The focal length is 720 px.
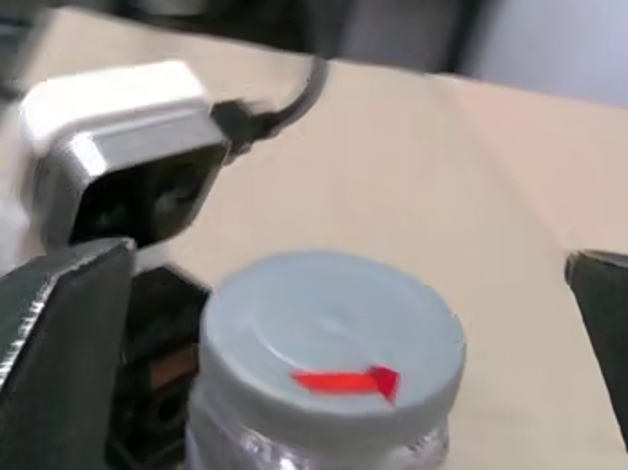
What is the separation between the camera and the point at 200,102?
17.9cm

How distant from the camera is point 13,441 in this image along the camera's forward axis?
6.4 cm

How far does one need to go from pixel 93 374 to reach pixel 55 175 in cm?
8.5

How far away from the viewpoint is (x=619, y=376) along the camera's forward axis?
0.303 feet

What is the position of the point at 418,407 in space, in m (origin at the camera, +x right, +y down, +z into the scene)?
(0.019, 0.031, 0.132)

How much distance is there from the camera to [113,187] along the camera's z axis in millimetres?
162

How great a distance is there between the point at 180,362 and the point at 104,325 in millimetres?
101

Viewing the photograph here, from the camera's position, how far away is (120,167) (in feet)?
0.52

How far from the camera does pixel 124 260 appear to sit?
99 millimetres

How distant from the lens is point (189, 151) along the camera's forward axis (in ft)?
0.56

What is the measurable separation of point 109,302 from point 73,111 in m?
0.08

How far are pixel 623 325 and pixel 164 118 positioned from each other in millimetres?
117

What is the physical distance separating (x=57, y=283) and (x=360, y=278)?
8.2cm

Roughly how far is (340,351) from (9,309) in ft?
0.24

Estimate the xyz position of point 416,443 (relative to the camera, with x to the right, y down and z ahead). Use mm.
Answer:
(19, 39, 138)

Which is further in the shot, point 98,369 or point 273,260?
point 273,260

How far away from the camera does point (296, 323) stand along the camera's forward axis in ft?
0.44

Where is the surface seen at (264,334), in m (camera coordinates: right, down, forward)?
(-0.009, 0.018, 0.132)

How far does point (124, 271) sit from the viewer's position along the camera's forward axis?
0.10 metres
